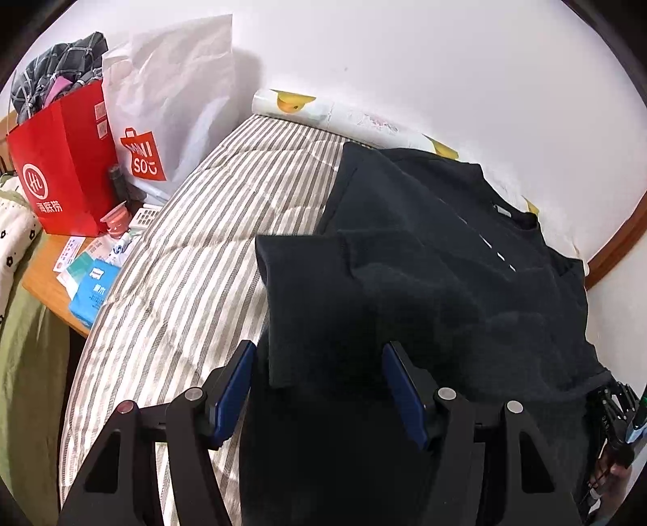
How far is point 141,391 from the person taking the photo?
0.10 meters

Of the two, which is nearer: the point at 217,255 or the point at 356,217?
the point at 217,255

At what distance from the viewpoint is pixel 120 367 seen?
4.22 inches

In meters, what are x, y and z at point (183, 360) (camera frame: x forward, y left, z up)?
(0.124, 0.080, -0.048)

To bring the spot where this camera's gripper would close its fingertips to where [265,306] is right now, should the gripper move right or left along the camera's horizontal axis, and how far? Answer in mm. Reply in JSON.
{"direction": "left", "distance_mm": 35}

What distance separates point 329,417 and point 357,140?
0.34 m

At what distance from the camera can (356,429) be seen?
11.7 cm

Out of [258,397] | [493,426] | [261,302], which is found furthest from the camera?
[261,302]

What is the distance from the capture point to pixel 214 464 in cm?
9.8

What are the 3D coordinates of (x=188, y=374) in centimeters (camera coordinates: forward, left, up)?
(12.1, 7.6, -5.5)

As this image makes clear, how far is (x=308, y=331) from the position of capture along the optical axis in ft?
0.43

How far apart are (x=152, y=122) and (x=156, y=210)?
0.16m

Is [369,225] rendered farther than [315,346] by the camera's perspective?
Yes

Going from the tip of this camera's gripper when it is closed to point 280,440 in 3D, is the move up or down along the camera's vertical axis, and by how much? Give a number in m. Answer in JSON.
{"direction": "down", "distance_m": 0.046}

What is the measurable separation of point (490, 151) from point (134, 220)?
61.6 centimetres

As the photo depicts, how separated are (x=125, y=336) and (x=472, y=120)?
49.5 cm

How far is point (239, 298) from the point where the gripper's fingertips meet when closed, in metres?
0.06

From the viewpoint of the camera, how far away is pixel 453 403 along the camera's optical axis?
6.6 centimetres

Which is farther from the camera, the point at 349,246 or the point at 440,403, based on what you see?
the point at 349,246

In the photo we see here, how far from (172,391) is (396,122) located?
1.389ft

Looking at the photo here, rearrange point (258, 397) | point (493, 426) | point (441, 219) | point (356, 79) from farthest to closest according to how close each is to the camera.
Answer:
point (356, 79) → point (441, 219) → point (258, 397) → point (493, 426)

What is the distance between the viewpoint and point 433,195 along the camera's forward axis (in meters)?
0.24

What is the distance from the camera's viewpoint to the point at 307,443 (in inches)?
4.25

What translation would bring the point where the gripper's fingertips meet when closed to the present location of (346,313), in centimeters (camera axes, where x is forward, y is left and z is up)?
(1.2, -1.5, 1.5)

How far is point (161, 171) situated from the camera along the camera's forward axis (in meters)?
0.29

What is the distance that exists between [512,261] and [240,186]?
33.0 cm

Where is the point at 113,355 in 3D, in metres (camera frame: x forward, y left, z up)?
(0.109, 0.128, -0.048)
